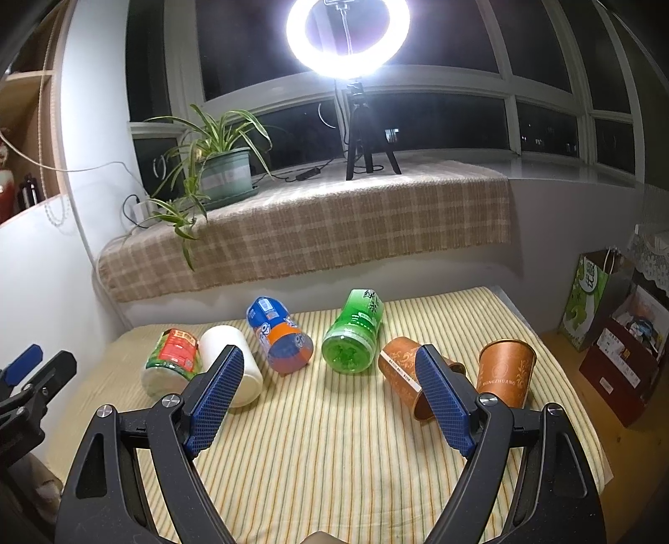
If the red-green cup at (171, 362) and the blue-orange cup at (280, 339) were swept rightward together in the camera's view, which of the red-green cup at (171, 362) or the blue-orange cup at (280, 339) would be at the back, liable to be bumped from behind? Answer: the red-green cup
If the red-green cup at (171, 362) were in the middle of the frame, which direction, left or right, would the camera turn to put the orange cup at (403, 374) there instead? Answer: right
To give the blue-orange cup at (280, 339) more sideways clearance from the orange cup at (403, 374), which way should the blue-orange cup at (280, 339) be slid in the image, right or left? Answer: left
